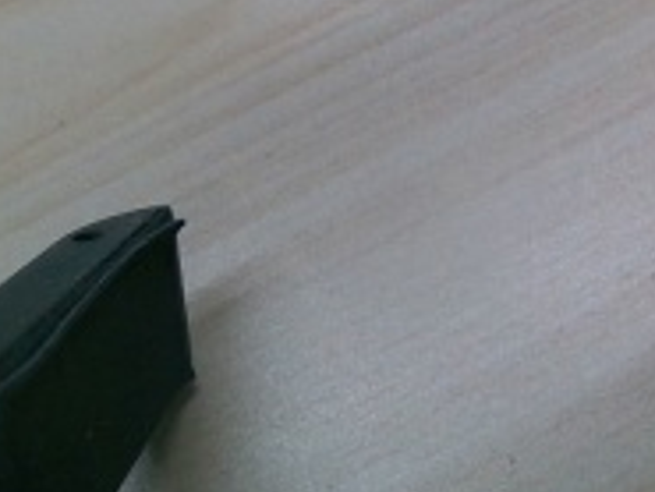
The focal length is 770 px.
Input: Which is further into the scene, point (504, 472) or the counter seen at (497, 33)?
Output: I'd go with the counter seen at (497, 33).
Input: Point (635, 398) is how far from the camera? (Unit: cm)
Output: The camera is 9.7 centimetres from point (635, 398).
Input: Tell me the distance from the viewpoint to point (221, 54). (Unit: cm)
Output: 12.8 centimetres or so.
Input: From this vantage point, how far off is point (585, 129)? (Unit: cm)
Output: The camera is 11.4 centimetres from point (585, 129).
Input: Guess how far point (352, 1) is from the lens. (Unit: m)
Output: The depth is 0.130 metres.
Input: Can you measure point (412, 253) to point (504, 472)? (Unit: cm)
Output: The distance is about 3.2 centimetres.
